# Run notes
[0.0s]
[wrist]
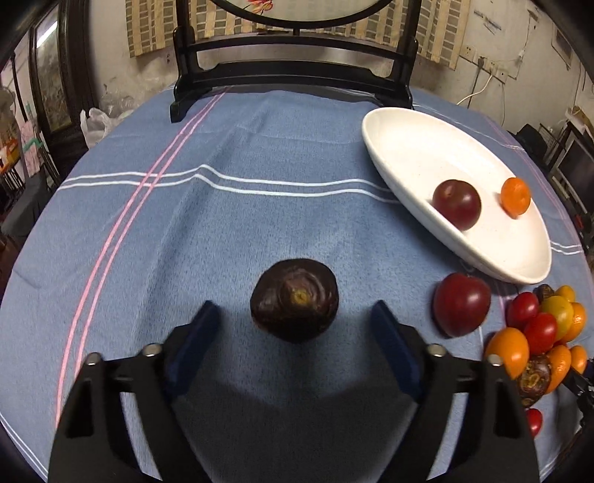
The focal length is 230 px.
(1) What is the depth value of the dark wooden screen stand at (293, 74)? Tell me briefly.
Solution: The depth is 275 millimeters.
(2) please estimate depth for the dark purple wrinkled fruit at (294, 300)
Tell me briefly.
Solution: That's 106 millimeters.
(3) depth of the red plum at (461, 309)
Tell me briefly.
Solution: Depth: 96 millimeters.
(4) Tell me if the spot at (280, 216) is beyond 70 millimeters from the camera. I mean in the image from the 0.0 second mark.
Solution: yes
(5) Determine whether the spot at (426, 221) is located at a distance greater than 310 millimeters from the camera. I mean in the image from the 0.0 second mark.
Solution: no
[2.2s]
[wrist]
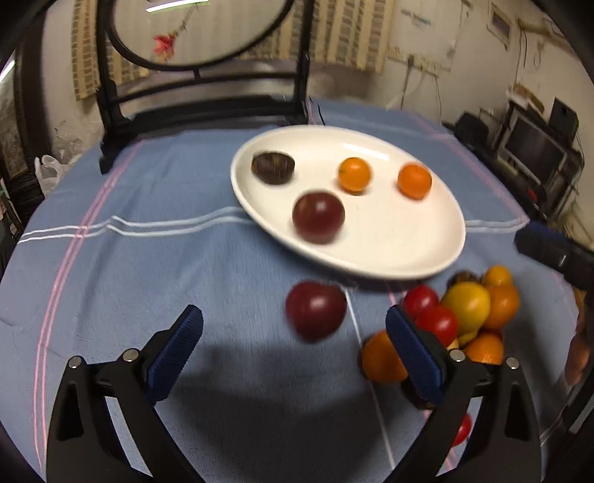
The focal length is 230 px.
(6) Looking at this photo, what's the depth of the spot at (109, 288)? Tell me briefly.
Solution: Estimated at 143 millimeters.
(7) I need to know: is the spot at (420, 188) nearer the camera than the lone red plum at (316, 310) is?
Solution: no
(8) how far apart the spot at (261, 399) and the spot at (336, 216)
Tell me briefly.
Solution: Roughly 135 millimeters in a straight line.
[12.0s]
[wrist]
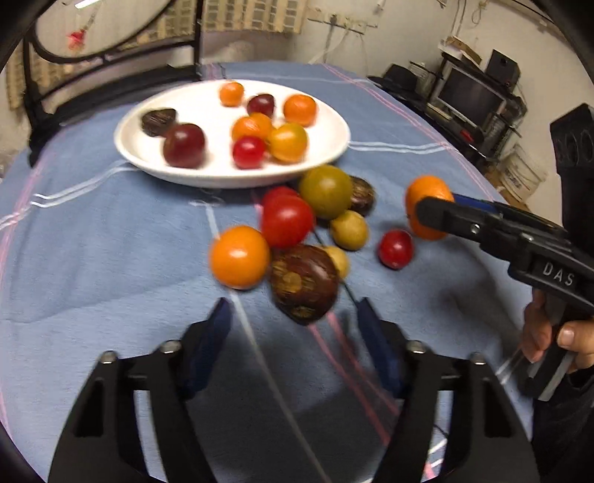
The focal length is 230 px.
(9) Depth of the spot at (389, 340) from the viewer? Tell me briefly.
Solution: It's roughly 78 millimeters from the lens.
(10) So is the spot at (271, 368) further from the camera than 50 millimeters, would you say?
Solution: yes
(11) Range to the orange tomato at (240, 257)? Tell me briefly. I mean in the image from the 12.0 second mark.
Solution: Somewhere near 117 millimeters.
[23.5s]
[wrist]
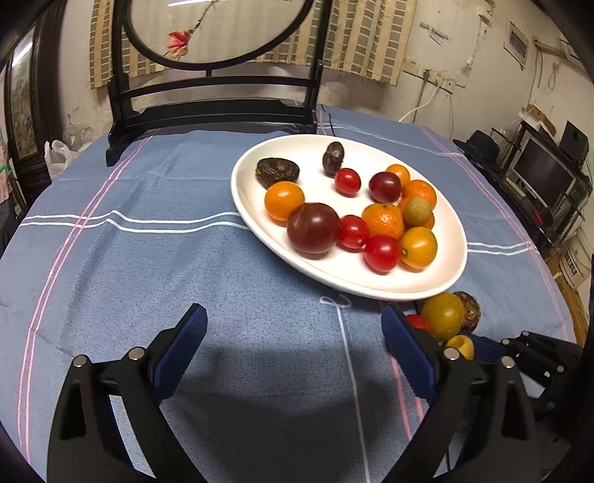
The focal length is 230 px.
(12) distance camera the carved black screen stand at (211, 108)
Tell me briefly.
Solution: 311 millimeters or so.
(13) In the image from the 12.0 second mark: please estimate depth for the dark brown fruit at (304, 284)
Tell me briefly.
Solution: Close to 117 millimeters.
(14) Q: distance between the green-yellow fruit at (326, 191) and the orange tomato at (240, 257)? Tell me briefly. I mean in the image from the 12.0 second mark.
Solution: Straight line: 72 millimeters.
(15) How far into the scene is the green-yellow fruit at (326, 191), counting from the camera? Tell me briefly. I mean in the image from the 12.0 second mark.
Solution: 148 millimeters.
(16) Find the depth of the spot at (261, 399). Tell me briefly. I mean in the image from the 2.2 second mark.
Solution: About 113 millimeters from the camera.
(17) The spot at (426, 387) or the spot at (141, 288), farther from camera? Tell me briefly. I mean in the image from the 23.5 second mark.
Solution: The spot at (141, 288), I'd say.
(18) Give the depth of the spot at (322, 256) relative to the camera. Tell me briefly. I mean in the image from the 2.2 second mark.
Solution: 141 millimeters, roughly.
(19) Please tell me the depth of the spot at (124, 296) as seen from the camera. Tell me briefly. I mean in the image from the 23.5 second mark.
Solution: 139 millimeters from the camera.
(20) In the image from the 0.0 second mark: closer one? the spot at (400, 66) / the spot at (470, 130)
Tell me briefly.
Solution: Should be the spot at (400, 66).
